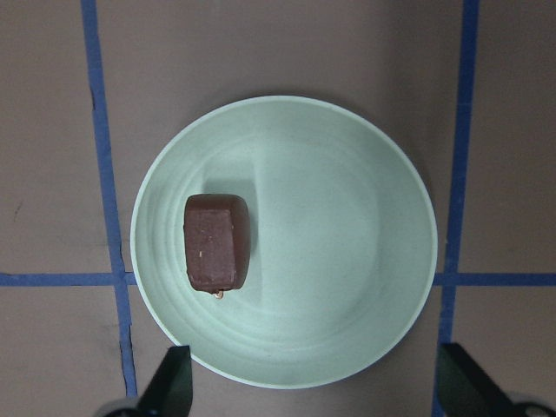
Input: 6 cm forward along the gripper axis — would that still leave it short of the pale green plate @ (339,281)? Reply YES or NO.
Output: YES
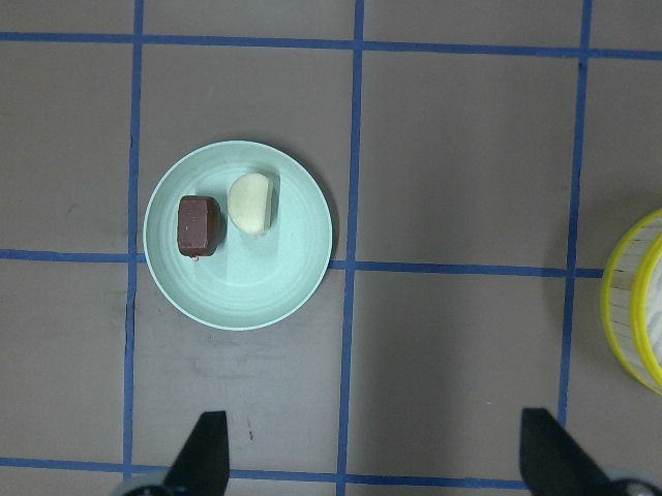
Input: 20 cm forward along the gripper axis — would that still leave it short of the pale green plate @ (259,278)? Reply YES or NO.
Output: YES
